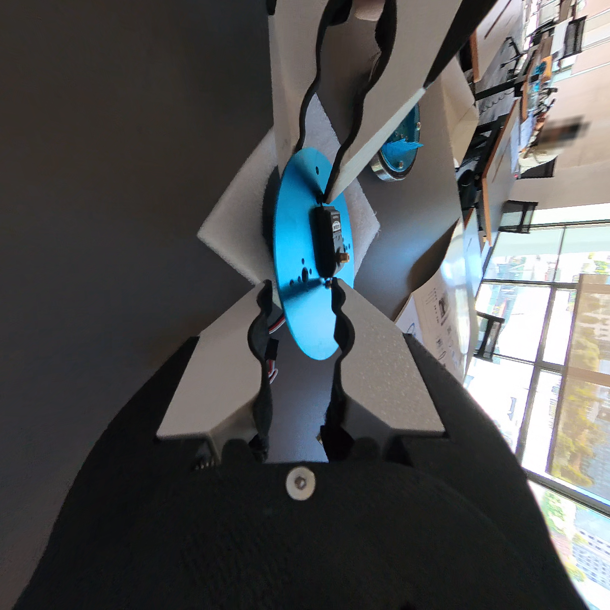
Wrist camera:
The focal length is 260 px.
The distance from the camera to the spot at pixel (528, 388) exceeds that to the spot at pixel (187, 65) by 281.5 centimeters.
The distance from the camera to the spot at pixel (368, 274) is 25.1 centimeters.
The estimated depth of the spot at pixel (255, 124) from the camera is 14.8 centimeters.
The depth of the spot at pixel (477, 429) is 6.3 centimeters.
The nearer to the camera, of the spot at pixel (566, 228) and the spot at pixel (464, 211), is the spot at pixel (464, 211).
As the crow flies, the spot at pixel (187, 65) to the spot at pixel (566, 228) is 556.9 centimeters.
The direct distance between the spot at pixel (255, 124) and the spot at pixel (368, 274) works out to 15.6 centimeters.
